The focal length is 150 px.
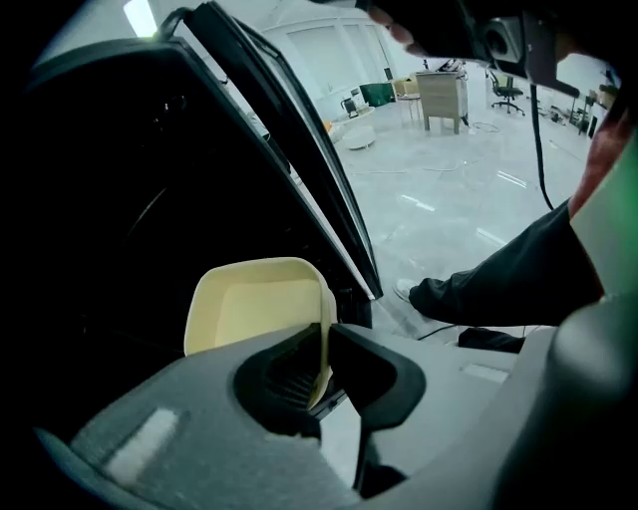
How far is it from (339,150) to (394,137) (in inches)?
31.17

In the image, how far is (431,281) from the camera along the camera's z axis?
54.0 cm

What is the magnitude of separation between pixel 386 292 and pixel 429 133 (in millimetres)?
2141

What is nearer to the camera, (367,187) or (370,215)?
(370,215)

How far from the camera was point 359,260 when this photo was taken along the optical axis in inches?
17.90

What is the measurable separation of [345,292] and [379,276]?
1.049ft

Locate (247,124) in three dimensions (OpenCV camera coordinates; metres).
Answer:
(-0.096, -0.169, 0.149)

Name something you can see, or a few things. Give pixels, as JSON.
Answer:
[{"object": "container", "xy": [248, 305]}]

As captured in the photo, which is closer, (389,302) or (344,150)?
(389,302)

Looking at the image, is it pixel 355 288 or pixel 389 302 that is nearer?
pixel 355 288

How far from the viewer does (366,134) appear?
5.423 feet

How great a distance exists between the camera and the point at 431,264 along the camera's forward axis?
0.734 metres

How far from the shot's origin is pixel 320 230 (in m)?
0.322

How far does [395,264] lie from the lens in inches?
32.65

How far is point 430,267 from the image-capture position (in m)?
0.730

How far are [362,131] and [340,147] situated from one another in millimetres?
420

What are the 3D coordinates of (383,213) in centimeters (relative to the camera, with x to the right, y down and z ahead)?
(46.4, -29.1, 105.7)

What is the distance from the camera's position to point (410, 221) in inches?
36.52
